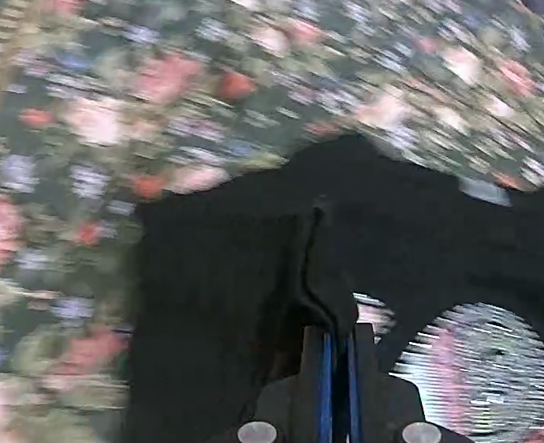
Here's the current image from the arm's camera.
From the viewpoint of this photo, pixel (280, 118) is 38.9 cm away.
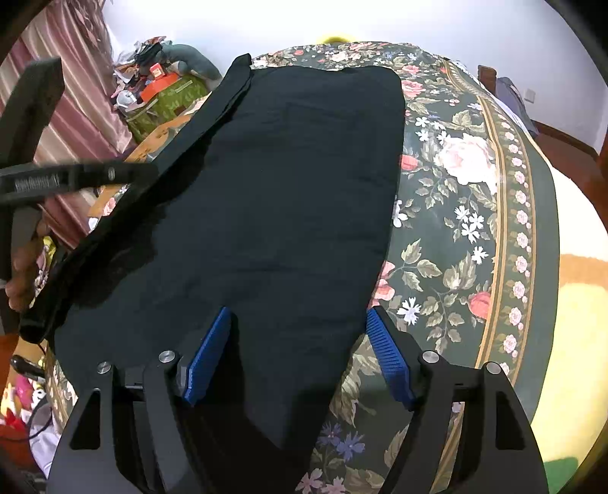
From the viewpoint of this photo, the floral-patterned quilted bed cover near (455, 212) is 14.0 cm away.
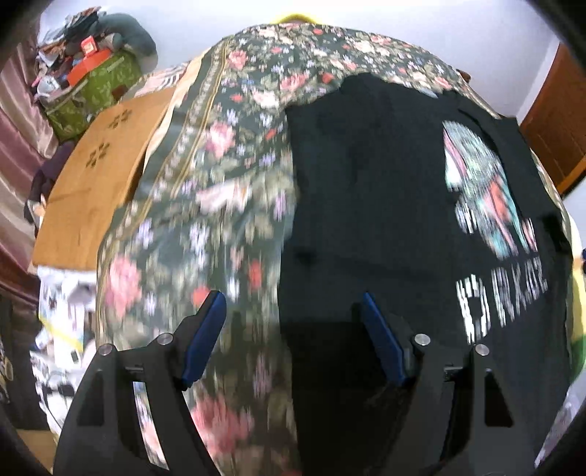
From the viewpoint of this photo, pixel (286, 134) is 28.2 cm away.
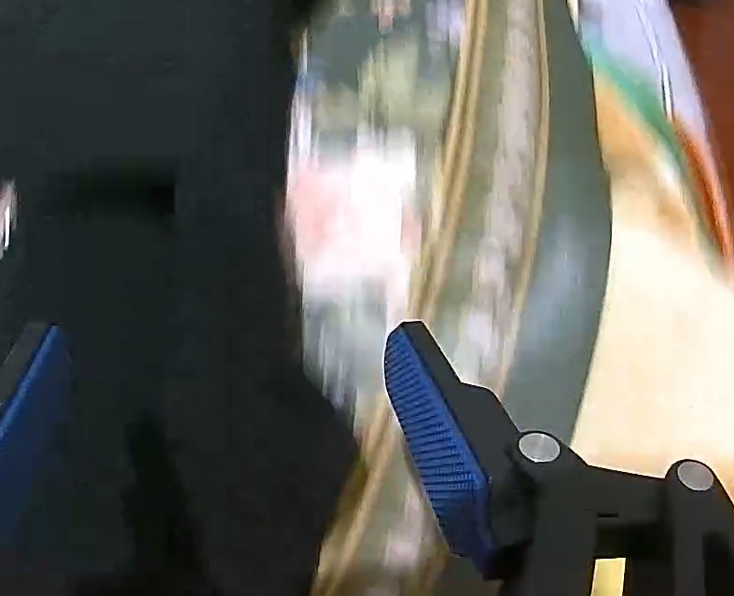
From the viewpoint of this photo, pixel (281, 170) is 19.1 cm away.
